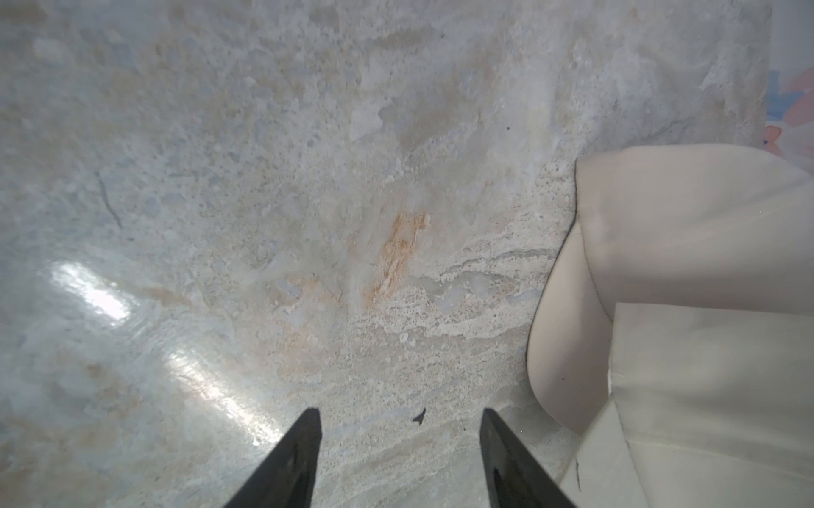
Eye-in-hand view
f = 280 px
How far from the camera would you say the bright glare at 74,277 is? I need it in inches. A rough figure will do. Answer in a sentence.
Relative to the camera, the bright glare at 74,277 sits at a depth of 4 in.

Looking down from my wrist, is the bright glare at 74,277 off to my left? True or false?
True

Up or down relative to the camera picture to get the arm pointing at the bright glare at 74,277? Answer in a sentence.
In this camera frame, the fingers aim at the bright glare at 74,277 once they move up.

